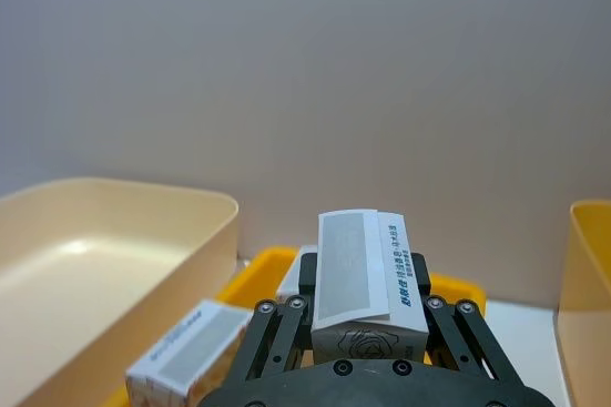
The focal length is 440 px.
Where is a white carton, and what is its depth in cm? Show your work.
Location: (368, 316)
Edge pixels: (317, 286), (418, 285)
Size in the image = sqrt((418 - 317)**2 + (286 - 285)**2) = 101 px
True size ~ 3.3 cm
Distance from the camera = focal length * true size / size in the image = 440 * 3.3 / 101 = 14.4 cm
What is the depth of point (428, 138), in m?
0.392
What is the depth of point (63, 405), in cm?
23.1
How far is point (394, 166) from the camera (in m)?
0.410
